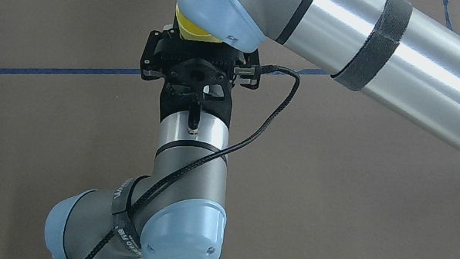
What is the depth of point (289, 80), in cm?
89.4
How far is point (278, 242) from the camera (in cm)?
79.7
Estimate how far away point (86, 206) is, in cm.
54.7
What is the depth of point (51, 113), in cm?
86.9
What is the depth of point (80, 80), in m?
0.892
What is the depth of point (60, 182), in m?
0.829
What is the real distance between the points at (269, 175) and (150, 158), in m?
0.188
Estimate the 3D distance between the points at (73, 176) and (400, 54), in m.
0.585
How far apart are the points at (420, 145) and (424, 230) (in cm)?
13.5
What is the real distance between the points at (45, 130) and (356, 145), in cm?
49.3
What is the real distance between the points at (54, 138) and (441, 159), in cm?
61.3
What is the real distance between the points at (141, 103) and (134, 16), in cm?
16.4
